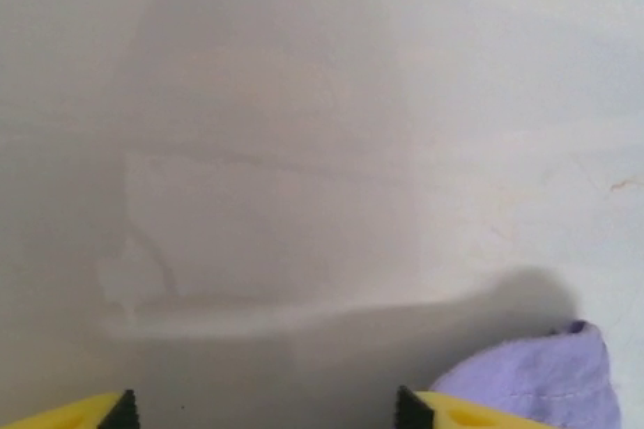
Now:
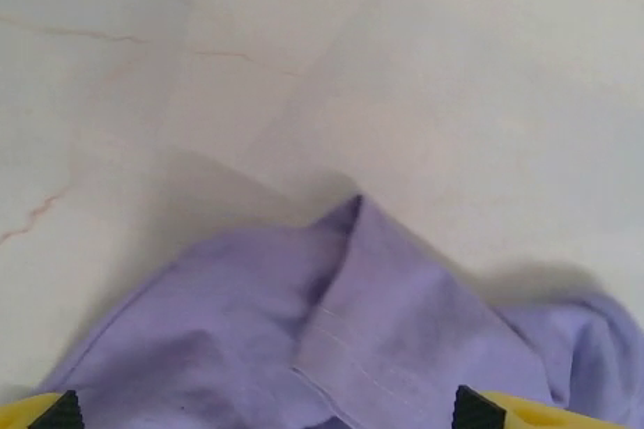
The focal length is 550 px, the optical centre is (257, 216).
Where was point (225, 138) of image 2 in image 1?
out of view
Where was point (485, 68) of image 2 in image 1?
[409, 251]
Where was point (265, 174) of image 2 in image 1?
out of view
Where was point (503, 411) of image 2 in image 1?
on the gripper
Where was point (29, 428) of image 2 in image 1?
on the gripper
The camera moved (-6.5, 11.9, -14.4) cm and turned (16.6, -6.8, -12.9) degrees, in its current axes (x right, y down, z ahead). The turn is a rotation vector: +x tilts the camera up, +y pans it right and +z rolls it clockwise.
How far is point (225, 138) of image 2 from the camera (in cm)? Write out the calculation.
Match in image 1: out of view, so can't triangulate
Depth ≈ 21.2 cm
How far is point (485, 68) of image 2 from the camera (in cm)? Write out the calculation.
Match in image 1: (409, 251)
Lens distortion: small
Corrected for the turn = (409, 251) rotated by (-16.6, 6.8, 12.9) degrees = (464, 469)
Shift in y = 469 − 68 = 401 px
Pixels from centre = 469 − 216 = 253 px
Depth = (focal length × move down − pixels from centre × move ahead) ÷ shift = (550 × 11.9 − 253 × (-14.4)) ÷ 401 = (6545 − (-3643.2)) ÷ 401 = 10188.2 ÷ 401 = 25.4 cm
